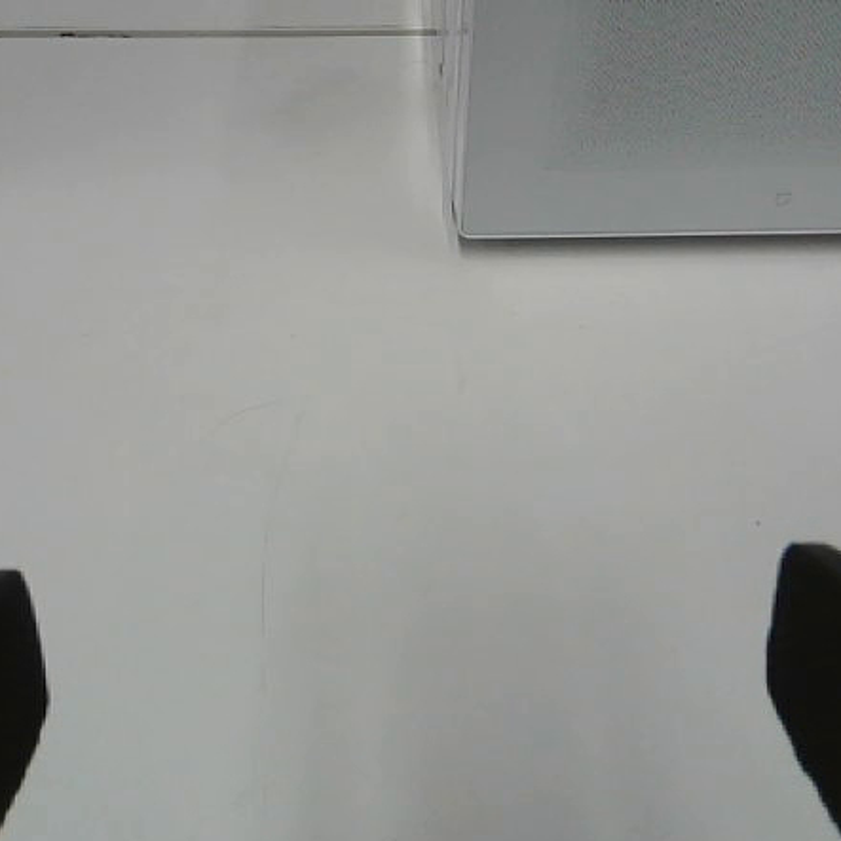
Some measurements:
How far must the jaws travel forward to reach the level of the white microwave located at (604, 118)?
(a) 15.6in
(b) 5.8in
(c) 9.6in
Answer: (a)
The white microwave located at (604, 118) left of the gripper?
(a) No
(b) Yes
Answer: (a)
